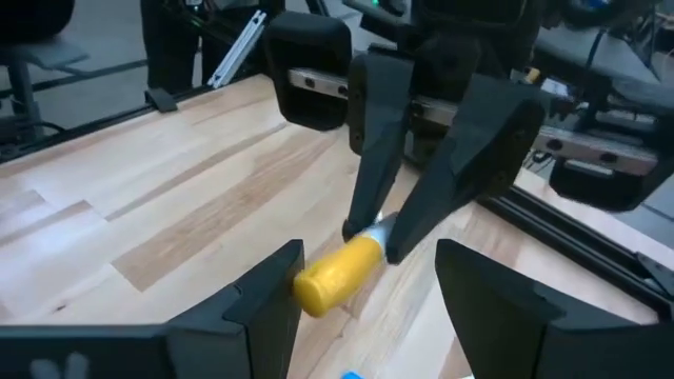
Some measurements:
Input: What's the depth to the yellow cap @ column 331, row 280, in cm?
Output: Estimated at 9 centimetres.
